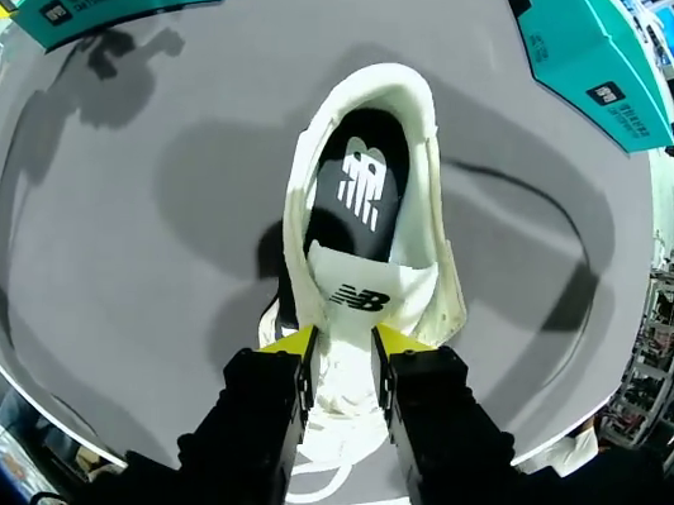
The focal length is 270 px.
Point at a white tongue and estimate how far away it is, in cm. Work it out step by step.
Location: (369, 293)
Opposite edges: (317, 285), (426, 307)
Span in the image = sqrt((426 - 317)**2 + (307 - 285)**2) = 111 px
Real span ~ 5.1 cm
Distance from the camera = focal length * real span / span in the image = 270 * 5.1 / 111 = 12.4 cm
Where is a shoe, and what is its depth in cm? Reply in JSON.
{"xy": [366, 247], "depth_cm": 17.4}
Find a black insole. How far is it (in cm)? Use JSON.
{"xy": [362, 168], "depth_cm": 17.2}
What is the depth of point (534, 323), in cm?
25.4
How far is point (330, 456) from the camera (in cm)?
15.6
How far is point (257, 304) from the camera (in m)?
0.206
